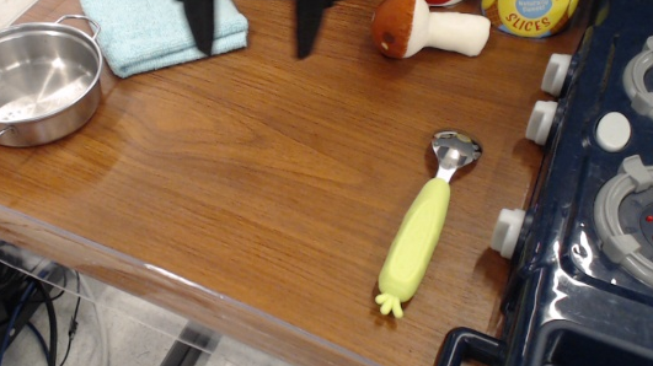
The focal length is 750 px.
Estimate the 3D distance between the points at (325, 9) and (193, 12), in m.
0.072
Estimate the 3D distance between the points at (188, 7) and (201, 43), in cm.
2.7
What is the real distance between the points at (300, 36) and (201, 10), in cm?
5.7
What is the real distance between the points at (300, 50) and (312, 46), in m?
0.008
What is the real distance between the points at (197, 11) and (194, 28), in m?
0.013
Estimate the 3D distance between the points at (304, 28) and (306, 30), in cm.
0.2
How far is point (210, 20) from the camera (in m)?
0.428
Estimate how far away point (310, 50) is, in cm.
42.6
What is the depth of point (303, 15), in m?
0.405
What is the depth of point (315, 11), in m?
0.403
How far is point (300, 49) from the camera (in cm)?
42.6
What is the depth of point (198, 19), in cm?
41.2
